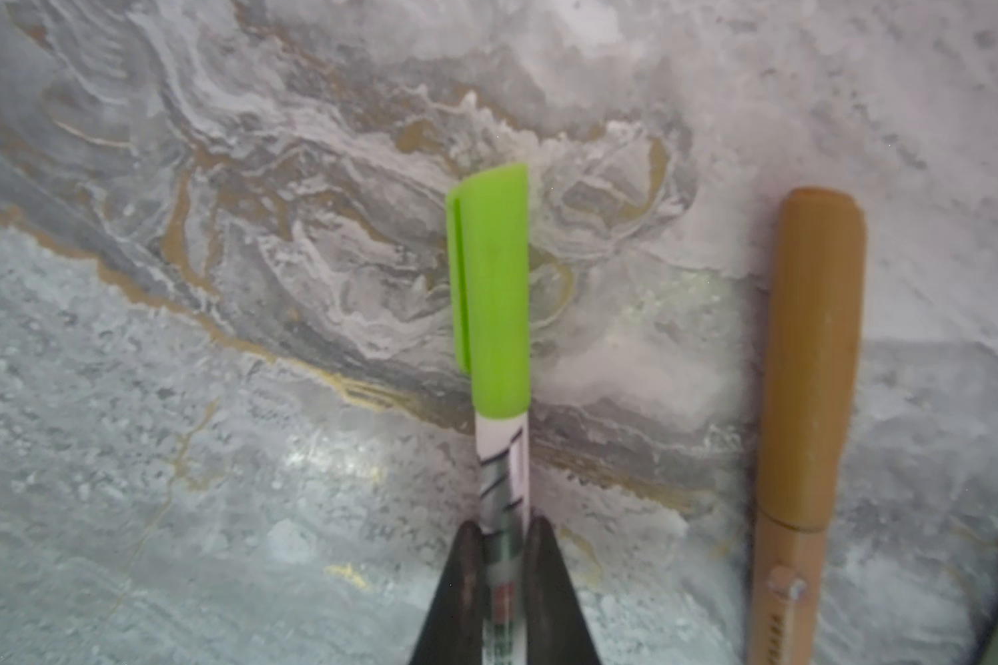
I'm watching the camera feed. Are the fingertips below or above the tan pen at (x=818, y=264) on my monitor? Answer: The fingertips appear below the tan pen at (x=818, y=264) in the frame.
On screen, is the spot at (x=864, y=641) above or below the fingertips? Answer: The spot at (x=864, y=641) appears below the fingertips in the picture.
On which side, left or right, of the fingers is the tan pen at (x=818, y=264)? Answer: Looks like right.
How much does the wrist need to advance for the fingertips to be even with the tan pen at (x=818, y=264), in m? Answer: Approx. 0.008 m.
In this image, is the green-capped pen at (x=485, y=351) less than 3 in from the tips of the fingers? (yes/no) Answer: yes
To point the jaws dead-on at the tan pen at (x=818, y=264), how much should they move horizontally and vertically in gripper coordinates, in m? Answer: It's 0.053 m right and 0.058 m up in the gripper's frame.
